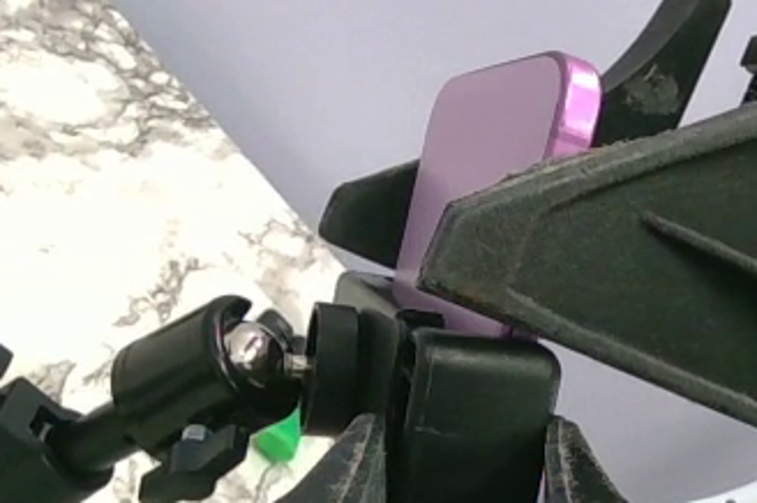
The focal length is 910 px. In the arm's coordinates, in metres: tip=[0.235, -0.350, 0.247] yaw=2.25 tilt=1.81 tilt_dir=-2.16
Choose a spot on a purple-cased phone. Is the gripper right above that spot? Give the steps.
Purple-cased phone: at (527, 111)
Where the gripper would land: (465, 439)
Gap right in the picture ~ -0.028 m (as if seen from straight overhead; perspective puts the point's pixel right of the landing spot)
Gap up in the picture ~ 0.033 m
Picture right, in the arm's axes = (cos(yaw), sin(yaw)) = (cos(2.25), sin(2.25)) = (-0.628, 0.778)
Picture up, in the arm's axes = (-sin(yaw), cos(yaw)) = (-0.778, -0.628)
Move = gap right * picture right + gap up * picture up = -0.028 * (-0.628, 0.778) + 0.033 * (-0.778, -0.628) = (-0.008, -0.043) m
Goal = tip + move = (0.235, -0.350) + (-0.008, -0.043) = (0.227, -0.393) m
Length of the move = sqrt((-0.008)**2 + (-0.043)**2) = 0.044 m
Lined up (within 0.02 m)? 0.044 >= 0.02, so no
